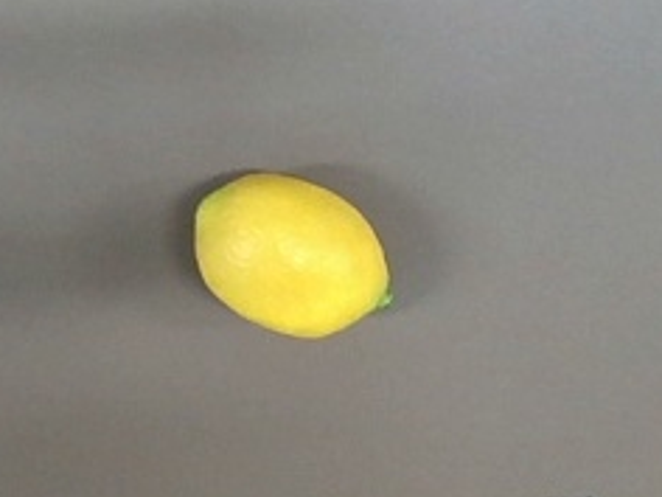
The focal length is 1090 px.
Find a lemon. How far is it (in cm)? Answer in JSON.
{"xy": [287, 254], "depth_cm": 43.4}
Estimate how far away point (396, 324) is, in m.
0.489
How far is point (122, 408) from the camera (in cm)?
50.4
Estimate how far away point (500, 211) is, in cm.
47.6
